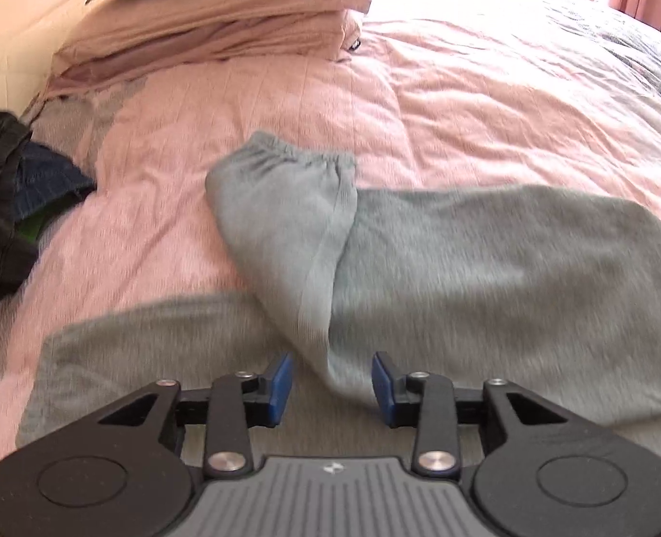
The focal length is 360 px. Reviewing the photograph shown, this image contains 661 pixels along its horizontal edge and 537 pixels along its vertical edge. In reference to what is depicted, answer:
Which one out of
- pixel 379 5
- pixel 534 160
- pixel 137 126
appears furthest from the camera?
pixel 379 5

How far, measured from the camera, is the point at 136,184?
417mm

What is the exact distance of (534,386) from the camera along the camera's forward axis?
215 mm

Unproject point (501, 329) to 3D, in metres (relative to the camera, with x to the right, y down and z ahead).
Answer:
(0.124, 0.044, 0.236)

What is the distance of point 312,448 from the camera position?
0.210 metres

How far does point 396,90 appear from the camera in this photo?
47.3 cm

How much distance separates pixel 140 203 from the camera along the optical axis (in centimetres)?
39.4

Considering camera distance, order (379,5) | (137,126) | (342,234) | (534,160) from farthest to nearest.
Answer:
(379,5), (137,126), (534,160), (342,234)

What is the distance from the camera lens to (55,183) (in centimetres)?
39.2

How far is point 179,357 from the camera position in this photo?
249 mm

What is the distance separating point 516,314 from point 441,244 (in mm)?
91

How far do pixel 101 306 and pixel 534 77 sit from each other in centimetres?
68.9

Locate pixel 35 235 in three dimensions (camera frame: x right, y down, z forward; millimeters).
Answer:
(-411, -48, 370)

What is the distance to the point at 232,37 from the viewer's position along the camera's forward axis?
547 mm

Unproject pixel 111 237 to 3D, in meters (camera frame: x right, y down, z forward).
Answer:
(-0.257, -0.037, 0.362)

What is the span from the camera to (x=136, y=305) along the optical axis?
279 millimetres

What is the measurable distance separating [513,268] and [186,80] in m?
0.596

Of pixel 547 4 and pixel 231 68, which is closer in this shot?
pixel 231 68

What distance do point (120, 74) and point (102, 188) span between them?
0.357 metres

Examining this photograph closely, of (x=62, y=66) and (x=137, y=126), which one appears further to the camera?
(x=62, y=66)

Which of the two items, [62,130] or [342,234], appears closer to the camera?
[342,234]

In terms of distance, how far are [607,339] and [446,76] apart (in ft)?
1.401

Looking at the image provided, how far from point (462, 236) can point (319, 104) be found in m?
0.275
